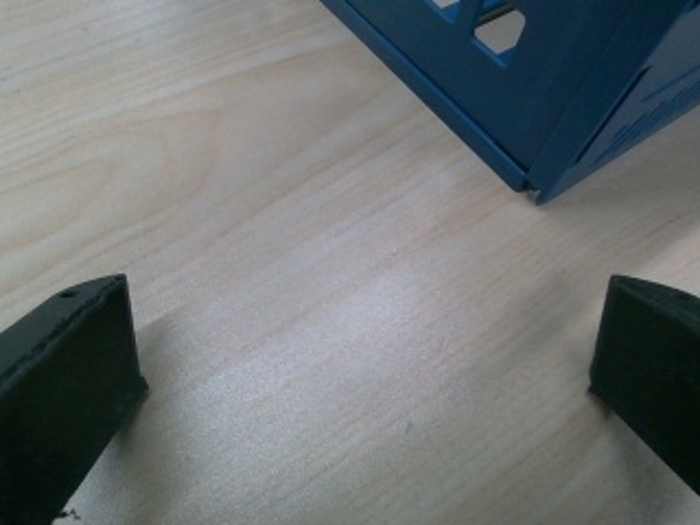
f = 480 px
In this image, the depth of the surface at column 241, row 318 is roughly 10.1 cm.
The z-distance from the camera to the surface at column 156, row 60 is 13.5 cm.
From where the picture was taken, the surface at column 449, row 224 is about 11.5 cm away.
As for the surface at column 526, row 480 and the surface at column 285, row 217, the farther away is the surface at column 285, row 217.
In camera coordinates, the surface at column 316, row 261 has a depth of 10.8 cm.
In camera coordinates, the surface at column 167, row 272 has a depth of 10.4 cm.
